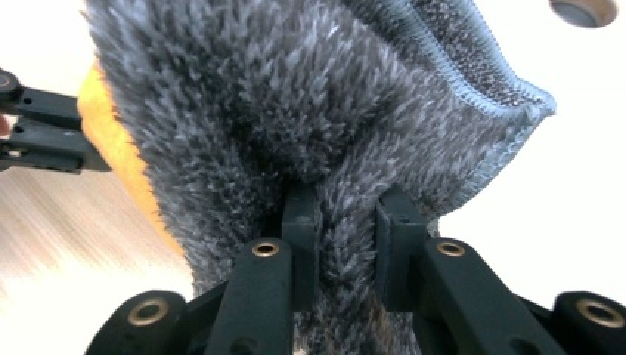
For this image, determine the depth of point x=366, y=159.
86 millimetres
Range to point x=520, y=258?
180 millimetres
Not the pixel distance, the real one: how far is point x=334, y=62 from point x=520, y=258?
171 millimetres
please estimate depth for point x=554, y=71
231 millimetres
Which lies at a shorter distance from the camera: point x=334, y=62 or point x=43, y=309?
point x=334, y=62
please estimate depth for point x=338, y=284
82 millimetres
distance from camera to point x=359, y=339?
85 millimetres
